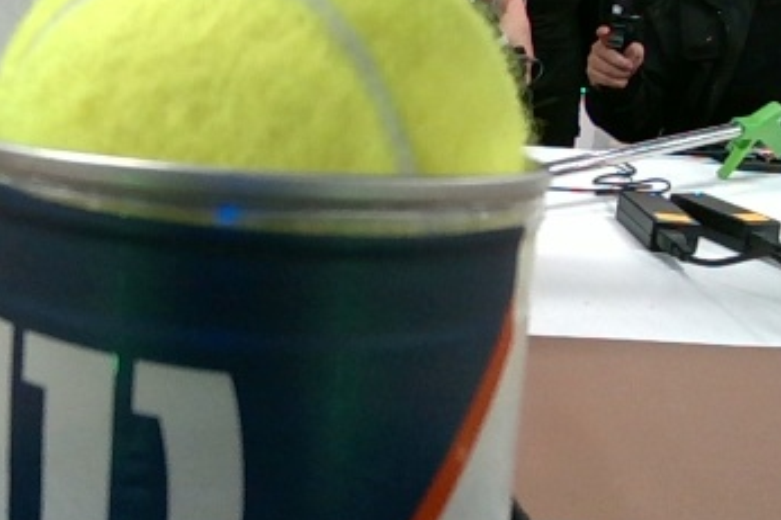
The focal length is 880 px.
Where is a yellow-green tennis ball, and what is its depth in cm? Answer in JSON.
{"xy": [271, 34], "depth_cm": 8.3}
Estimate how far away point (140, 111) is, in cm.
8.2
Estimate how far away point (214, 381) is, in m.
0.079
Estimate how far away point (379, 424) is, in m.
0.083
